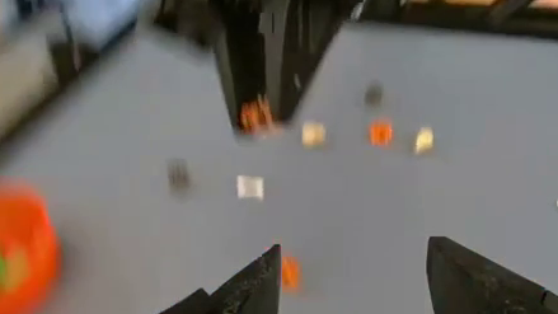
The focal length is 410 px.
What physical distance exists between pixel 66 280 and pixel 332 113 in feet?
0.984

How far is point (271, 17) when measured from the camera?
0.671 feet

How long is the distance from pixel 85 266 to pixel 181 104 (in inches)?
8.68

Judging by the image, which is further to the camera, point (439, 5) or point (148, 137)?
point (439, 5)

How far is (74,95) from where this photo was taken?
529mm

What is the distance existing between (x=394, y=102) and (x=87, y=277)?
1.156 ft

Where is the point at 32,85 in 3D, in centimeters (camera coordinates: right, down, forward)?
(-33.1, -9.5, 58.2)

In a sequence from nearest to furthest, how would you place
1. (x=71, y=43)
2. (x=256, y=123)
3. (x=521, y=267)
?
(x=256, y=123) < (x=521, y=267) < (x=71, y=43)

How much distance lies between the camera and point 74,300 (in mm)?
319

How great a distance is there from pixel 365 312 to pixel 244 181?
0.552 feet

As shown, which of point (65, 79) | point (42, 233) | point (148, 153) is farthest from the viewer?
point (65, 79)

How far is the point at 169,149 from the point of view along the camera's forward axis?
44.0cm

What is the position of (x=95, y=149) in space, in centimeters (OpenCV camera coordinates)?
(-19.3, -0.7, 45.1)

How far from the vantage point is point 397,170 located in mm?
387

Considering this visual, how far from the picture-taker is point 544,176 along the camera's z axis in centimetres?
36.4

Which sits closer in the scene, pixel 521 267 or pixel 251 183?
pixel 521 267

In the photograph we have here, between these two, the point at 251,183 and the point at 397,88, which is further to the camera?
the point at 397,88

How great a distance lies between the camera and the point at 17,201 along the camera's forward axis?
35.2cm

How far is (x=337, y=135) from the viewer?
1.417 ft

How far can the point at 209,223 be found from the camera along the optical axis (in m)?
0.362

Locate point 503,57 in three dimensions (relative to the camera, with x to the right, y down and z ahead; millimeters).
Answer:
(285, -126, 510)

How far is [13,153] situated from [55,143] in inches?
1.71

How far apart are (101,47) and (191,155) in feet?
0.943
